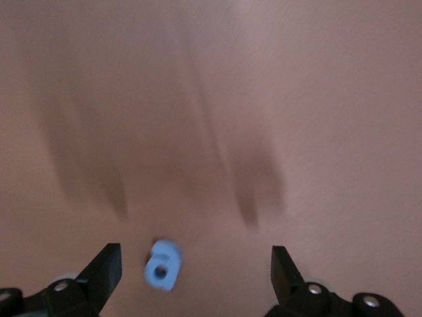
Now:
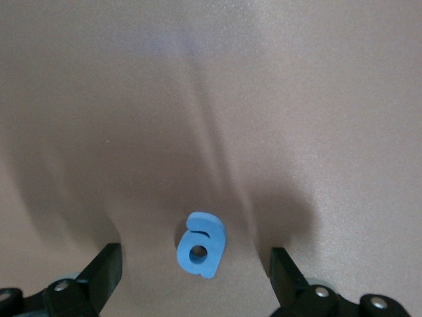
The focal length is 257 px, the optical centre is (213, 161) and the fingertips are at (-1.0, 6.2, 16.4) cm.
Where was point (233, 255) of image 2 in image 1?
[186, 272]
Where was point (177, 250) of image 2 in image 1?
[146, 269]
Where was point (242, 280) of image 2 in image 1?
[195, 292]
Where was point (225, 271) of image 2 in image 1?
[181, 285]
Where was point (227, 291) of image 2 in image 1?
[182, 300]
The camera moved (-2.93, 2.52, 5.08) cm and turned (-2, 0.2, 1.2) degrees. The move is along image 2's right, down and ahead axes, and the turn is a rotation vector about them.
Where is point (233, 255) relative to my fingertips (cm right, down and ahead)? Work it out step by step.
In image 1: (186, 272)
Lens distortion: small
Corrected for the turn = (186, 272) rotated by (2, -0.2, -1.2) degrees = (188, 262)
Shift in x = 188 − 233 = -45 px
Pixels from centre = 188 − 213 = -25 px
Depth = (focal length × move right − pixels from centre × move ahead) / shift = (257 × (-2.93) − (-25) × 5.08) / (-45) = (-753.01 − (-127)) / (-45) = -626.01 / (-45) = 13.9 cm
Right of the camera = (x − centre x) × depth / focal length = (233 − 213) × 13.9 / 257 = 1.1 cm
Down from the camera = (y − centre y) × depth / focal length = (255 − 161) × 13.9 / 257 = 5.1 cm
Offset = (right, down, depth) − fingertips = (1.1, 5.1, 13.9) − (-1.0, 6.2, 16.4) = (2.1, -1.1, -2.5) cm
Is that point where the fingertips would close? maybe
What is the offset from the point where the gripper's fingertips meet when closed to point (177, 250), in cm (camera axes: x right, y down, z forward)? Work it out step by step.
In image 1: (146, 269)
Lens distortion: small
Corrected for the turn = (146, 269) rotated by (2, -0.2, -1.2) degrees = (148, 260)
Shift in x = 148 − 177 = -29 px
Pixels from centre = 148 − 213 = -65 px
Depth = (focal length × move right − pixels from centre × move ahead) / shift = (257 × (-2.93) − (-65) × 5.08) / (-29) = (-753.01 − (-330.2)) / (-29) = -422.81 / (-29) = 14.6 cm
Right of the camera = (x − centre x) × depth / focal length = (177 − 213) × 14.6 / 257 = -2.0 cm
Down from the camera = (y − centre y) × depth / focal length = (250 − 161) × 14.6 / 257 = 5.1 cm
Offset = (right, down, depth) − fingertips = (-2.0, 5.1, 14.6) − (-1.0, 6.2, 16.4) = (-1.0, -1.1, -1.8) cm
Is that point where the fingertips would close? maybe
